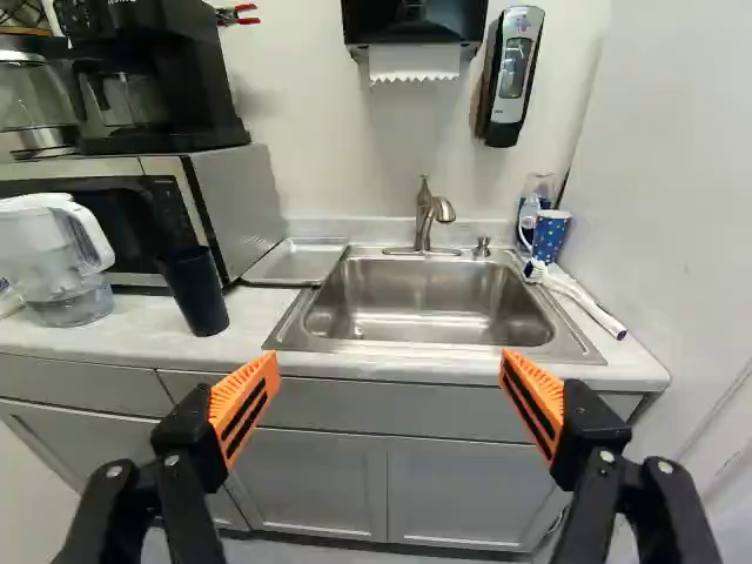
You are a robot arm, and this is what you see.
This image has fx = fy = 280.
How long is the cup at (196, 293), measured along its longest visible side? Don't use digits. seventeen centimetres
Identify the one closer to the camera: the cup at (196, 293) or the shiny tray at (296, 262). the cup
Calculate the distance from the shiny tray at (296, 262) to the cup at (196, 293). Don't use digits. thirty-three centimetres
